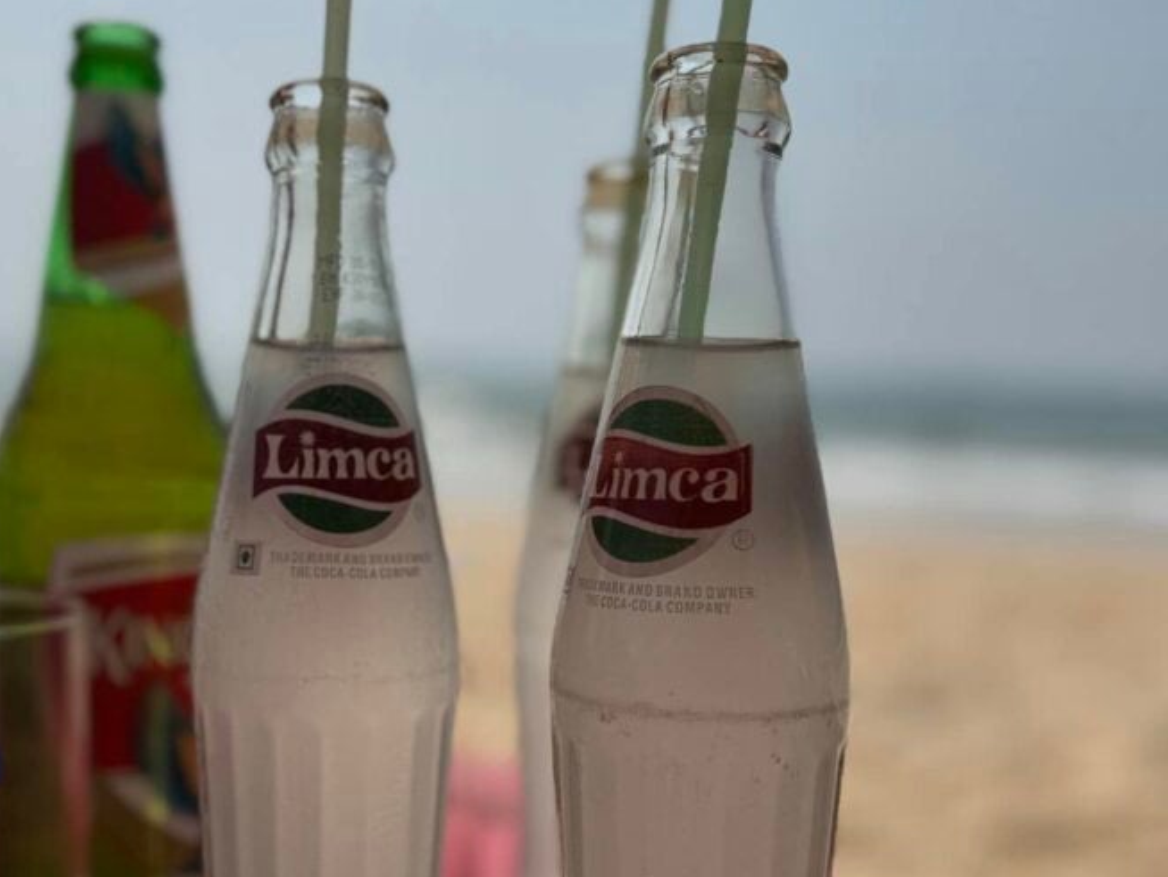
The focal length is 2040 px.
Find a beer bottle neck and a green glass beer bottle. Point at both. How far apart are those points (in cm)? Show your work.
Beer bottle neck: at (115, 183), depth ≈ 54.4 cm
Green glass beer bottle: at (120, 527), depth ≈ 56.0 cm
Gap across the image ≈ 9.2 cm
Depth gap = 56.0 - 54.4 = 1.6 cm
Total distance = sqrt(gap across the image^2 + depth gap^2) = sqrt(9.2^2 + 1.6^2) = 9.3 cm
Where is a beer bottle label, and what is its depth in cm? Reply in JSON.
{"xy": [143, 706], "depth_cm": 53.7}
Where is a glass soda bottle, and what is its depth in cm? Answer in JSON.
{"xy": [695, 770], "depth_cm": 41.3}
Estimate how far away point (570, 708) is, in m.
0.425
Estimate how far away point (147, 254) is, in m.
0.551
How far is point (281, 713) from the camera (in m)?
0.450
